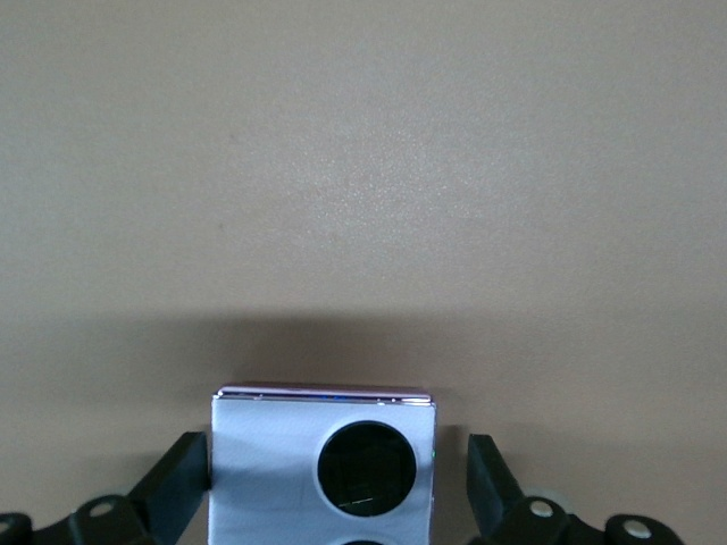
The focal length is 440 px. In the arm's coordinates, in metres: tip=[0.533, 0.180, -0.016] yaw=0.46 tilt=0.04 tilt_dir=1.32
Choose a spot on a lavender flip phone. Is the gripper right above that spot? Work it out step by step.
Lavender flip phone: at (324, 466)
Going straight down, the gripper lands at: (339, 443)
Error right in the image ~ -0.004 m
Error up in the image ~ 0.002 m
Image right, in the arm's axes = (cos(yaw), sin(yaw)) = (cos(0.46), sin(0.46)) = (0.896, 0.444)
Image up, in the arm's axes = (-sin(yaw), cos(yaw)) = (-0.444, 0.896)
Move = error right * image right + error up * image up = -0.004 * (0.896, 0.444) + 0.002 * (-0.444, 0.896) = (-0.004, 0.000) m
Target = tip + move = (0.533, 0.180) + (-0.004, 0.000) = (0.529, 0.180) m
Distance to move = sqrt((-0.004)**2 + 0.000**2) = 0.004 m
Lined up (within 0.02 m)? 0.004 < 0.02, so yes
